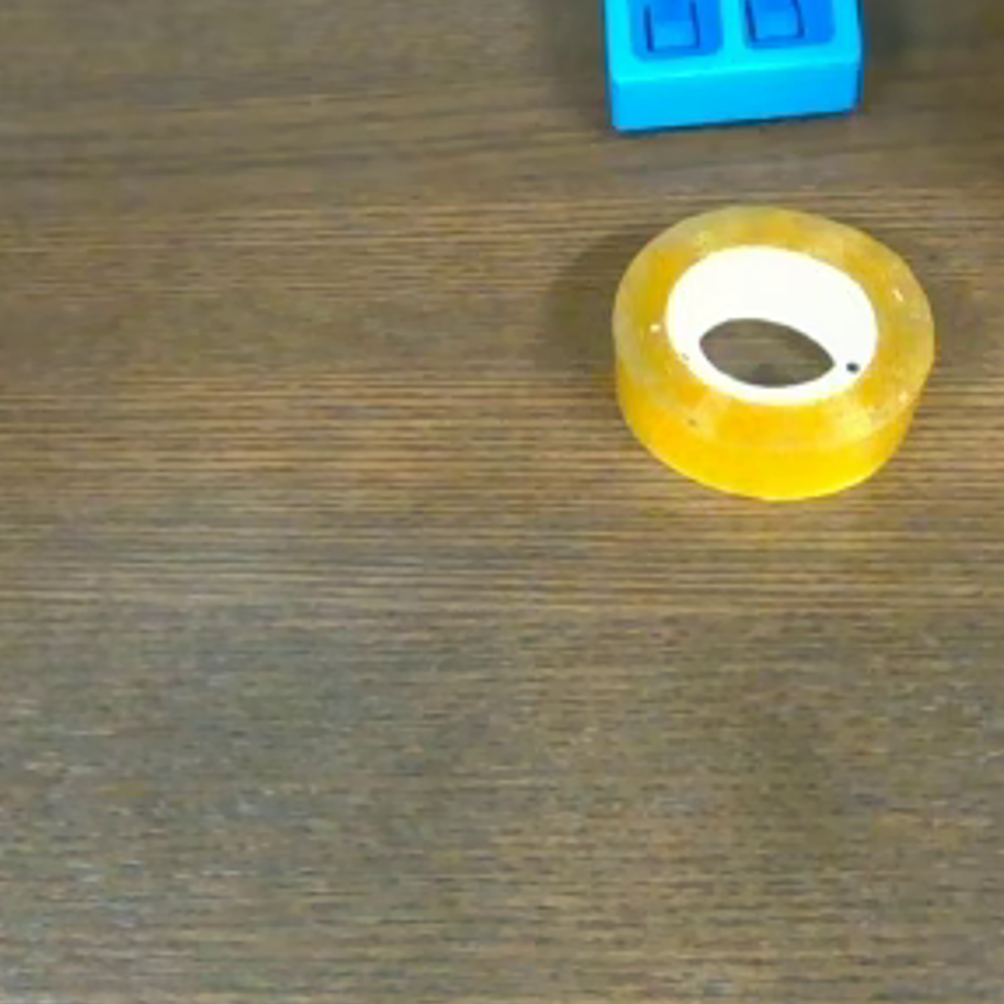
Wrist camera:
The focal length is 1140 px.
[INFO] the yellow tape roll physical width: 2 in.
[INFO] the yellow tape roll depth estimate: 8 in.
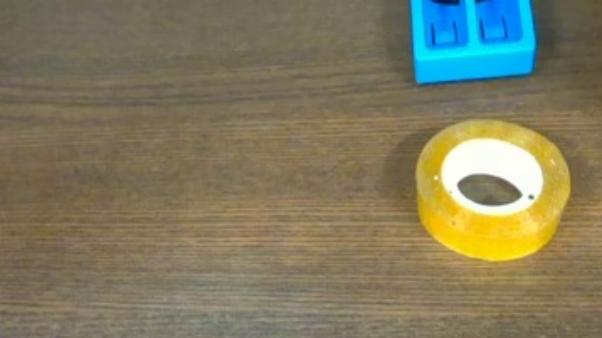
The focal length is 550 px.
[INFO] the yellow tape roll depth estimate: 8 in.
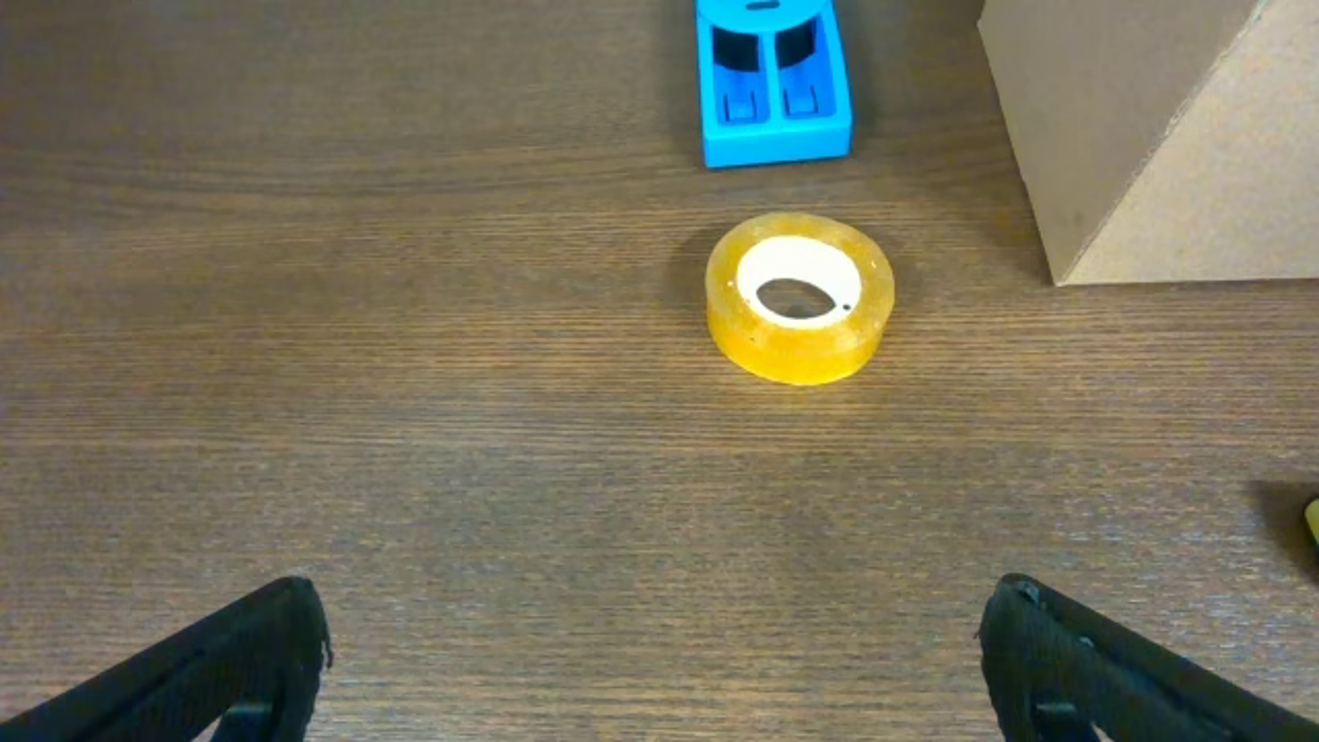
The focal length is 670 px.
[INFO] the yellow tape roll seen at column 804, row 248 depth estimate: 8 in.
